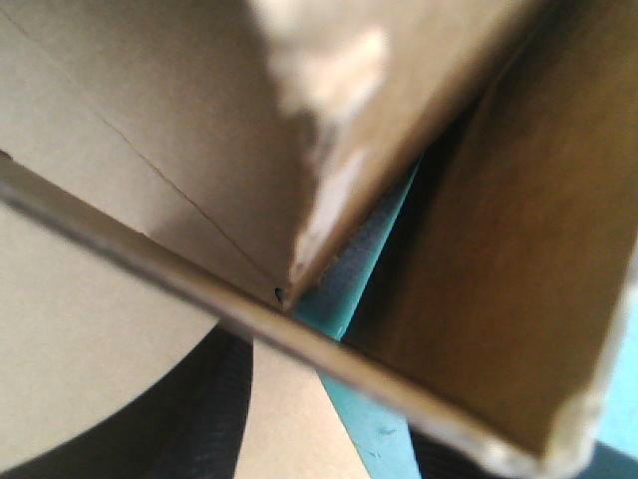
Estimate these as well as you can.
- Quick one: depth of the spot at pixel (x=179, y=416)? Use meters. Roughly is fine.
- 0.08 m
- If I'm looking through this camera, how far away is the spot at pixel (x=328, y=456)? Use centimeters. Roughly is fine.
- 22 cm
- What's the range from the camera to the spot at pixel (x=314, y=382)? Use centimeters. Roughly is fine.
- 22 cm
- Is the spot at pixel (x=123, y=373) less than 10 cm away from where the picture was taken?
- nope
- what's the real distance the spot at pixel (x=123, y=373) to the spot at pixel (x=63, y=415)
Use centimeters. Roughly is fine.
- 3 cm
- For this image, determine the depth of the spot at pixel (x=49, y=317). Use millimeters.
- 218 mm
